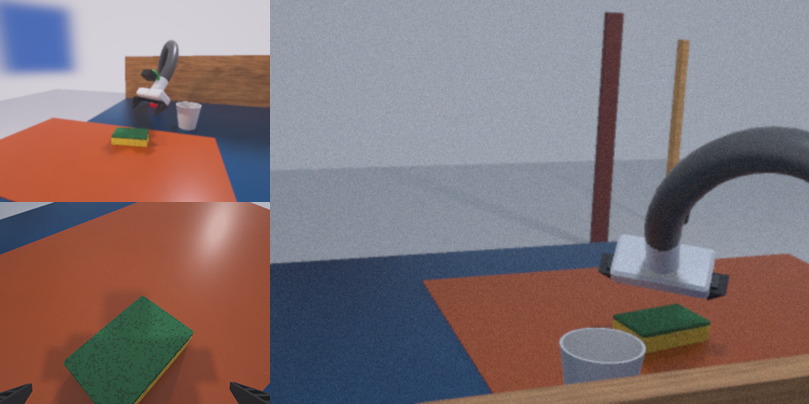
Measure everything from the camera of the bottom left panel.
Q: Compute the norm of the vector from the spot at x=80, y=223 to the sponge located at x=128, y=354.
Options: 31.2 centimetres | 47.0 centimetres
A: 31.2 centimetres
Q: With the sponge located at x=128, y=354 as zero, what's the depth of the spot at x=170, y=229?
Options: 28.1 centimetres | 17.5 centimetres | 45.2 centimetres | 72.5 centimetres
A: 17.5 centimetres
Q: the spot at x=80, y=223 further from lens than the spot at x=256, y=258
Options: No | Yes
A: Yes
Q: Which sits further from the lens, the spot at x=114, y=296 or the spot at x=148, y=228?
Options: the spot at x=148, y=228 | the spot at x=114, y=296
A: the spot at x=148, y=228
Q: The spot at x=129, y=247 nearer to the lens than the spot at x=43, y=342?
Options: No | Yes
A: No
